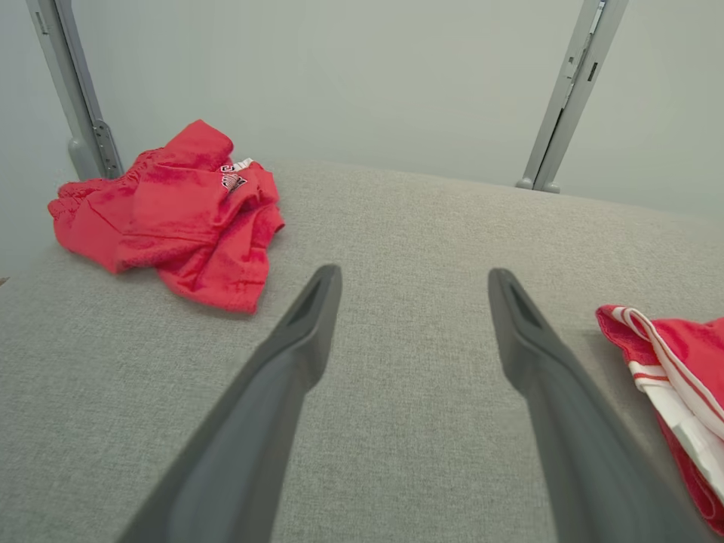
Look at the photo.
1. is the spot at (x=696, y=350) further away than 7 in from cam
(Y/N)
Y.
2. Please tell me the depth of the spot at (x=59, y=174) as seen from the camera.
It's about 72.2 cm away.
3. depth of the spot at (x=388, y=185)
About 44.9 cm from the camera.
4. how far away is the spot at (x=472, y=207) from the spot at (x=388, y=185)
I'd say 10.6 cm.
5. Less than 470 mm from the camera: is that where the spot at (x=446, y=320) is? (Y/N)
Y.
